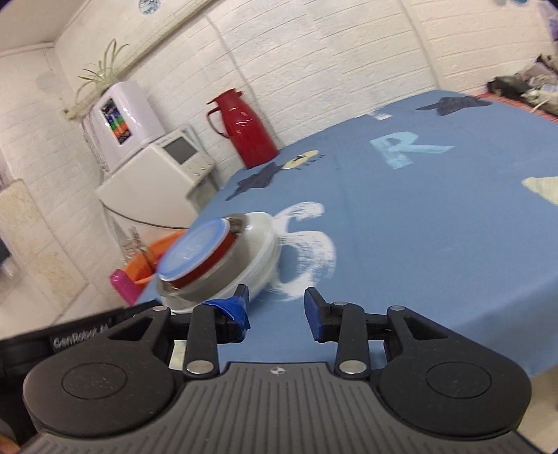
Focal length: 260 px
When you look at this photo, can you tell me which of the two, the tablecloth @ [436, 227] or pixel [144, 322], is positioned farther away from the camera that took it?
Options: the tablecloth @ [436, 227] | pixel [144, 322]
the tablecloth @ [436, 227]

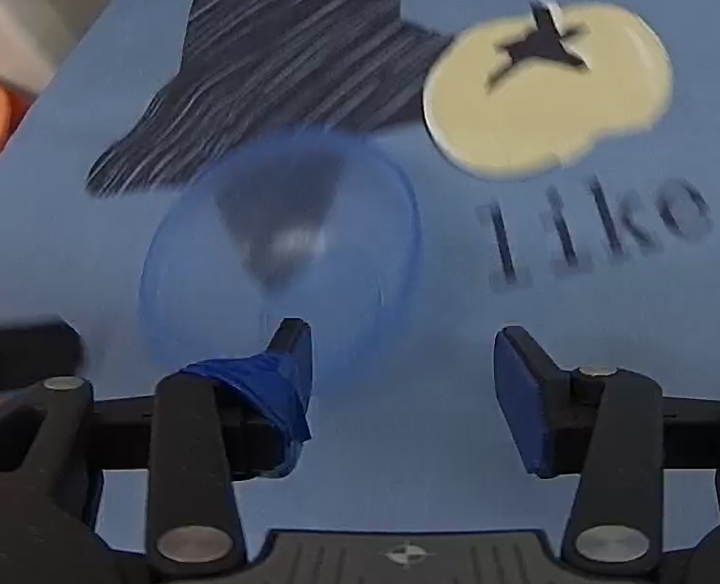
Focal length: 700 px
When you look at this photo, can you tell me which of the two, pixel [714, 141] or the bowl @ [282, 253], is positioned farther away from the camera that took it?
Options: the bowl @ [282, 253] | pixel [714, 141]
the bowl @ [282, 253]

